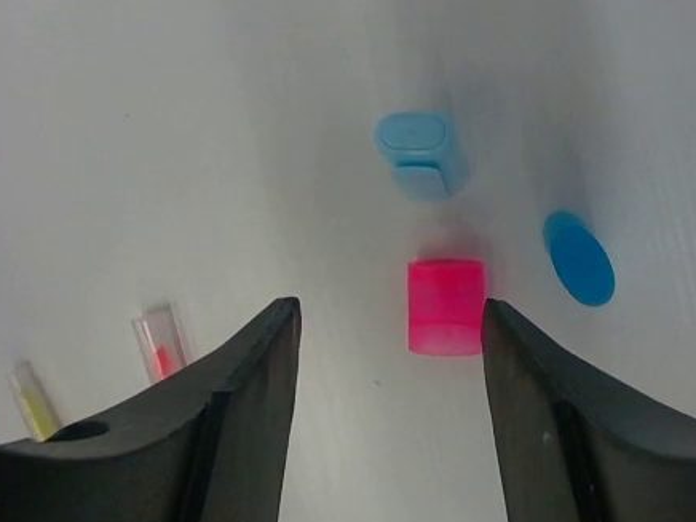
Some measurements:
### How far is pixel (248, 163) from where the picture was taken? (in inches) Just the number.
8.9

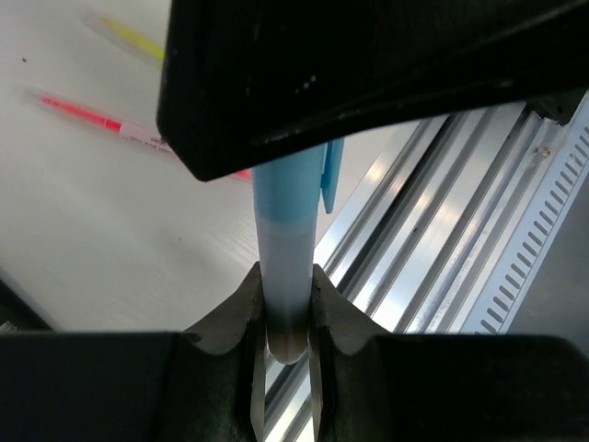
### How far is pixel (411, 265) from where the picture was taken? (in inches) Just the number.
10.6

